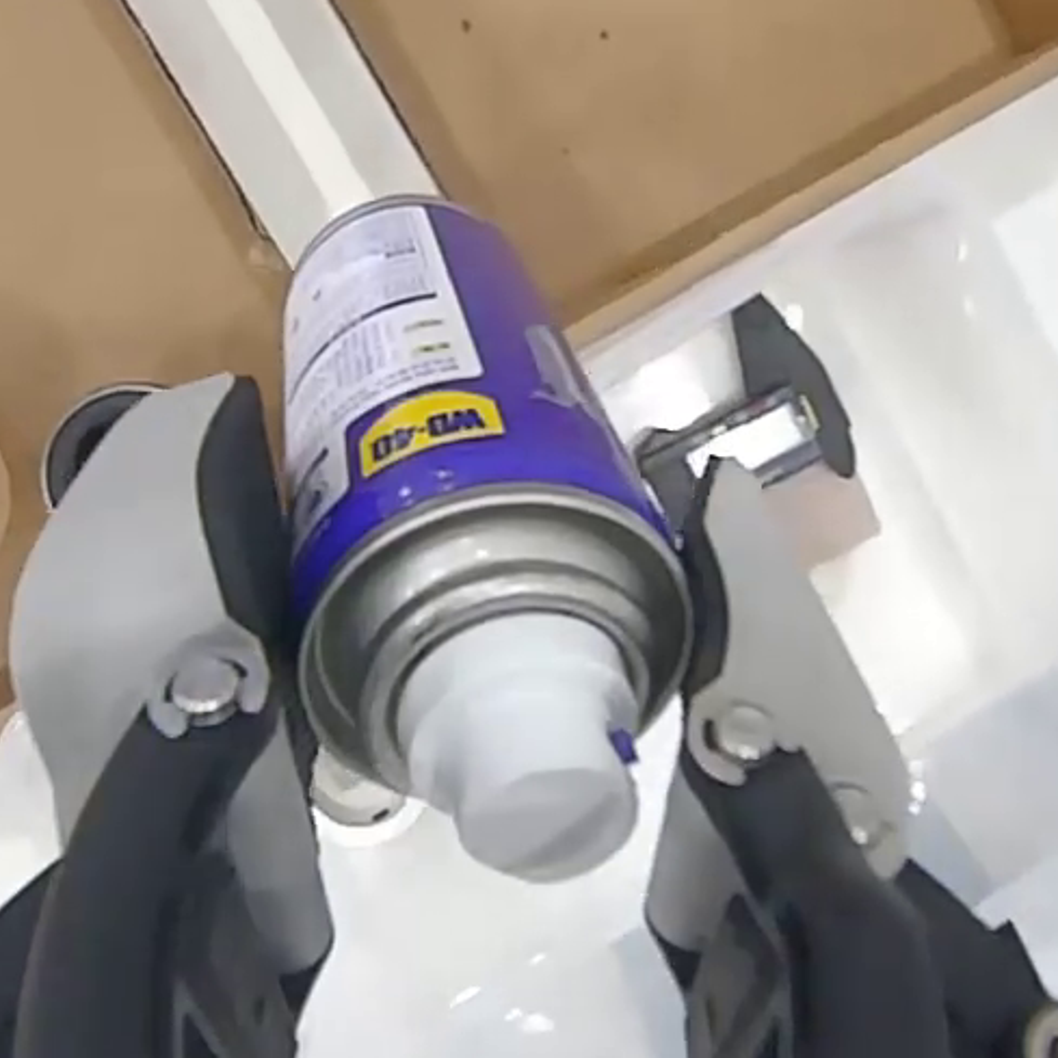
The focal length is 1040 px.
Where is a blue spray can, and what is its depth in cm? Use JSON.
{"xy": [459, 507], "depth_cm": 10.5}
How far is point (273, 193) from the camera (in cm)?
34.5
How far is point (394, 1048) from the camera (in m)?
0.38
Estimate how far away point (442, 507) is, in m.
0.11
